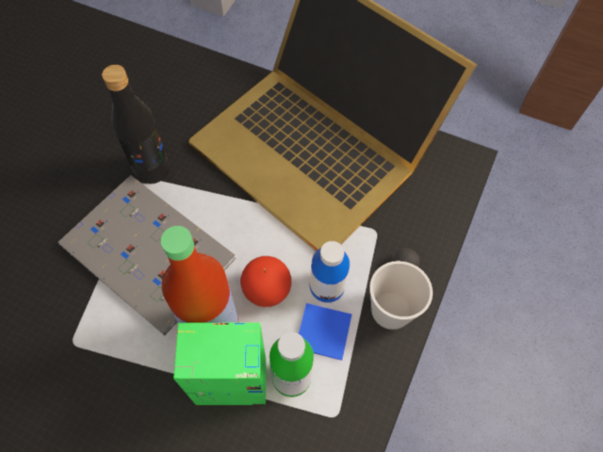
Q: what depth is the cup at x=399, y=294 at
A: 84.4 centimetres
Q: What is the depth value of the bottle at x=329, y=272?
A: 75.5 centimetres
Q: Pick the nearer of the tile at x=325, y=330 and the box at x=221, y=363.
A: the box
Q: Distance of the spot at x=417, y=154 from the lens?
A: 91.5 centimetres
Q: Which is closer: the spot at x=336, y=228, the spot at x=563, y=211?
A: the spot at x=336, y=228
